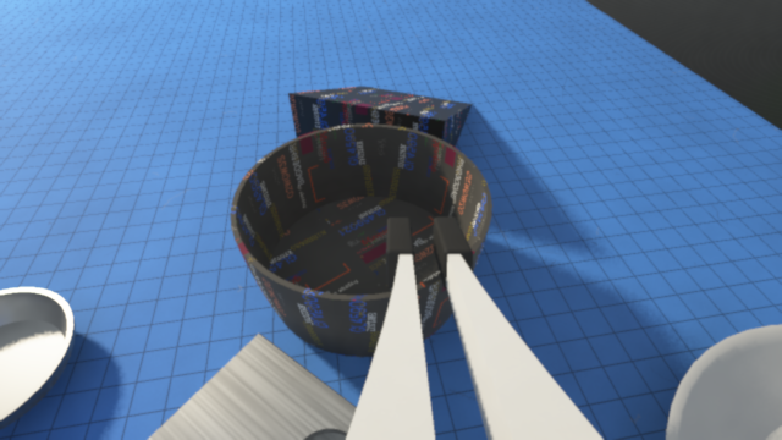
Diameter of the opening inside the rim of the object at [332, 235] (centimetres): 10.2
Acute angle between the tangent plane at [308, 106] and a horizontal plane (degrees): 90
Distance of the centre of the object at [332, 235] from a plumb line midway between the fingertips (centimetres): 3.9
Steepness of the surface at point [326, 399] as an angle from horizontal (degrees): 0
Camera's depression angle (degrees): 45
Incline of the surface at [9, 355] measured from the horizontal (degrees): 0
